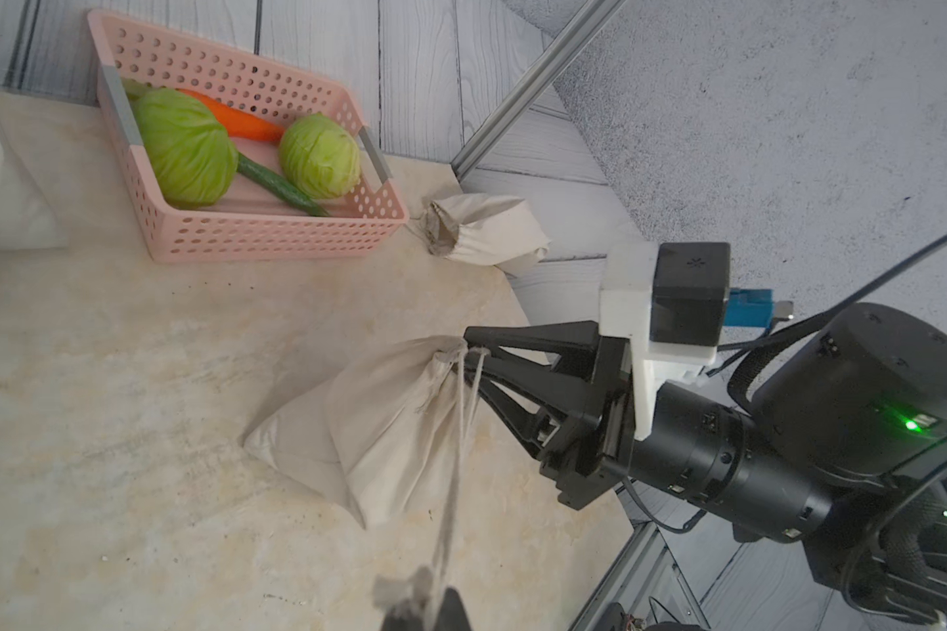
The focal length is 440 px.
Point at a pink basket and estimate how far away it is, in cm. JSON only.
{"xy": [249, 228], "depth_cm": 41.5}
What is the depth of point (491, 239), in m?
0.68
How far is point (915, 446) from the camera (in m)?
0.17
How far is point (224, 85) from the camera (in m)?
0.48
